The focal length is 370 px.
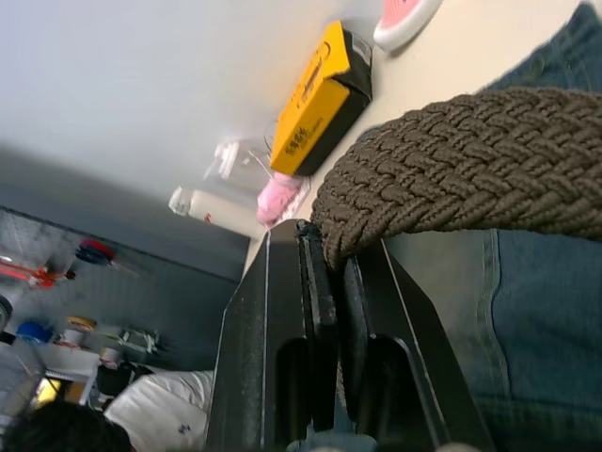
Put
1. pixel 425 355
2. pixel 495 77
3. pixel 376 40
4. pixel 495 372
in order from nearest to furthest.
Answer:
pixel 425 355
pixel 495 372
pixel 495 77
pixel 376 40

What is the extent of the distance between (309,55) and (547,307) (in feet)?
1.793

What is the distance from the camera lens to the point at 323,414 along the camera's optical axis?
0.219ft

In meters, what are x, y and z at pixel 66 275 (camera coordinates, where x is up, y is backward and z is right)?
(-0.163, -1.073, -0.680)

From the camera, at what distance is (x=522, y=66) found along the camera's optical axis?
9.72 inches

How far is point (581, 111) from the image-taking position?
0.212 feet

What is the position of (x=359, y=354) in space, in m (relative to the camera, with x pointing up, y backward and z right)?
(-0.022, -0.061, 0.010)

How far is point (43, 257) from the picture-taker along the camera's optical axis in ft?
3.377

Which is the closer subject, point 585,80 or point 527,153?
point 527,153

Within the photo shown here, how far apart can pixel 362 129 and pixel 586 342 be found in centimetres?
40.0

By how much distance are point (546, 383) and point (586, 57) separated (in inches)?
6.88

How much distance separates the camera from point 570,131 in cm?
6.3

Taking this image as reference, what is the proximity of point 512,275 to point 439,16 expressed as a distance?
0.329 metres

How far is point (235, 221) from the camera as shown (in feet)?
2.763

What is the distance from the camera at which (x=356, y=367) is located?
62mm

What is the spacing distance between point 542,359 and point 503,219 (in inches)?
5.98

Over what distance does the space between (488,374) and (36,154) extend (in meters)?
1.039

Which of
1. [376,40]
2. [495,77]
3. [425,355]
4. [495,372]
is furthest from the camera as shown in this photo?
[376,40]

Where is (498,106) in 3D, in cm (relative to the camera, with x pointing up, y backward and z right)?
(2.1, -6.9, 3.7)

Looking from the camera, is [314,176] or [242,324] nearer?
[242,324]

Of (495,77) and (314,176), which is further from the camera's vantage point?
(314,176)

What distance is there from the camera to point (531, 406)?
0.563 ft

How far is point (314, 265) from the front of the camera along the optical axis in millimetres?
69
